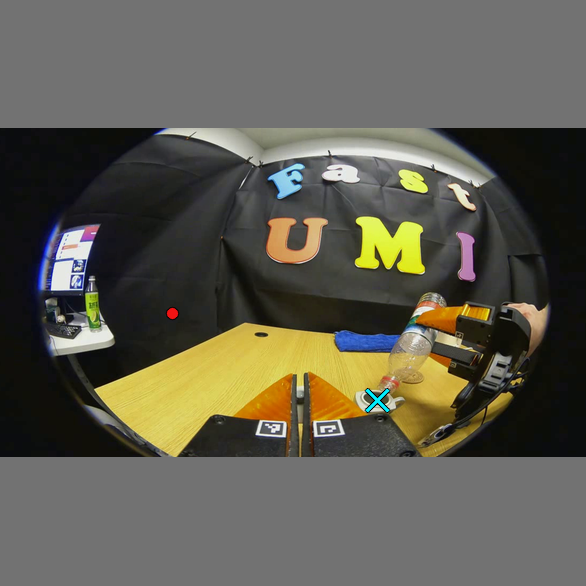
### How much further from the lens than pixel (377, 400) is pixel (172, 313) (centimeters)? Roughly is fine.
48 cm

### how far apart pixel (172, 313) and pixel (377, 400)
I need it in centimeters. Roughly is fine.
84 cm

